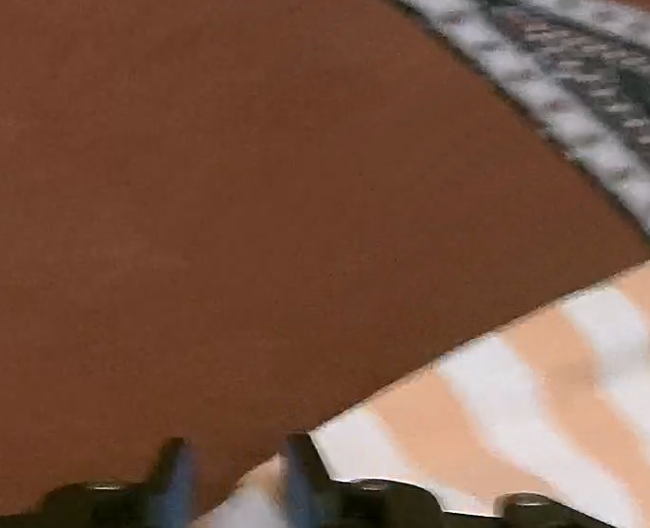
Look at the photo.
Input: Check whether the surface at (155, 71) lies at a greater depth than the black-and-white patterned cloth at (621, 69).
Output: No.
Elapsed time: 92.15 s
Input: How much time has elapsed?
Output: 92.15 seconds
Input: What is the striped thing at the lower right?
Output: It looks like a piece of fabric.
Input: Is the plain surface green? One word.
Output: Brown
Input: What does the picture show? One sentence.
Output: A gripper's dark jaws are over a plain brown surface, with an orange-and-white striped cloth at the lower right and a black-and-white patterned textile at the upper right.
